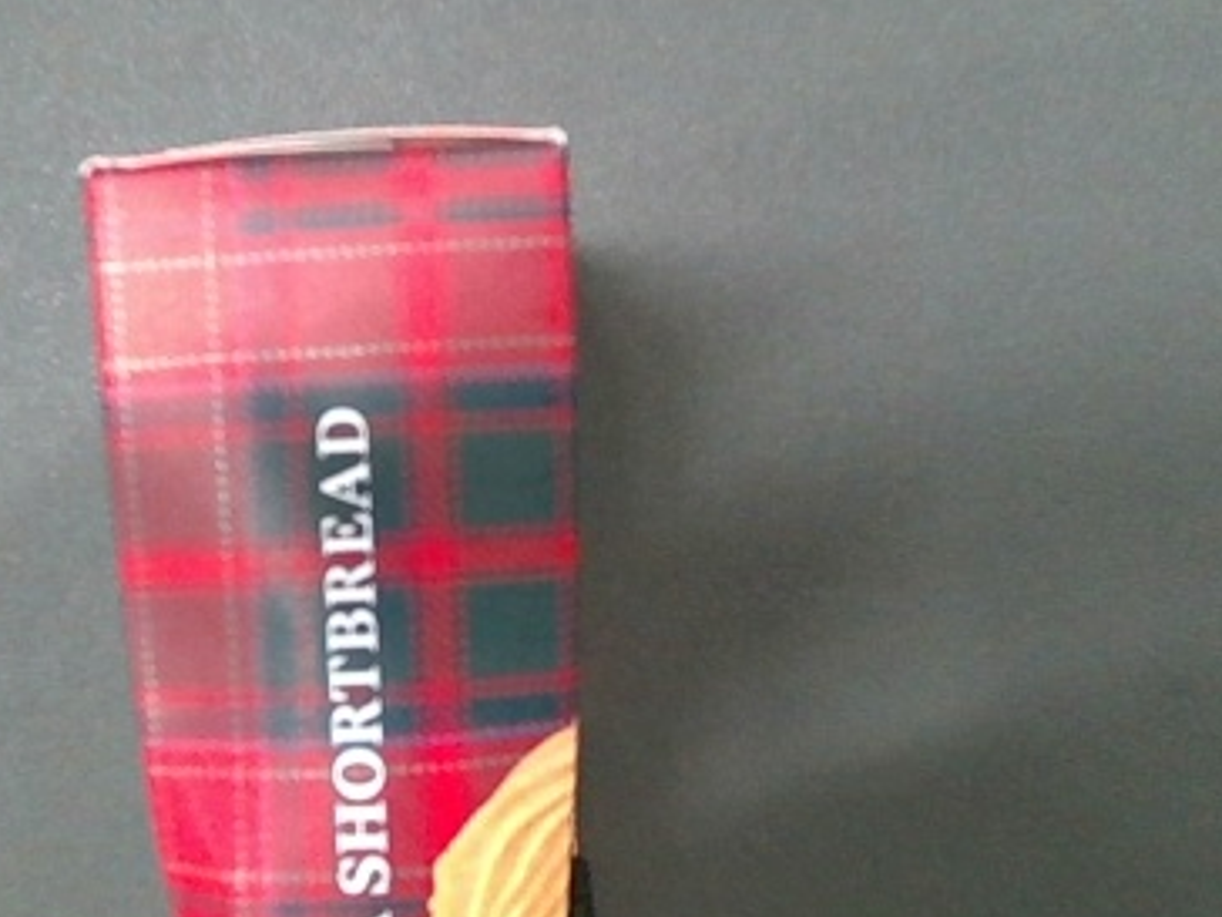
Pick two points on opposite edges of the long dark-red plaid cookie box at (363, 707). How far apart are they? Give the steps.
Actual span ~ 3.6 cm
Opposite edges: (144, 720), (576, 695)
Span in pixels = sqrt((576 - 144)**2 + (720 - 695)**2) = 433 px
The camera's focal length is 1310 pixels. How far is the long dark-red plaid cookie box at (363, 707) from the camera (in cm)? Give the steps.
Distance = focal length * actual span / span in pixels = 1310 * 3.6 / 433 = 10.9 cm
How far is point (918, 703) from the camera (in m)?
0.209
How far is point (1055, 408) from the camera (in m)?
0.204
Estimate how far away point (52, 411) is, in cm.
21.2
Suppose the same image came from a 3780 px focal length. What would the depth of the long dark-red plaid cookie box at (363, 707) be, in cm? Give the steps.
Distance = focal length * actual span / span in pixels = 3780 * 3.6 / 433 = 31.4 cm
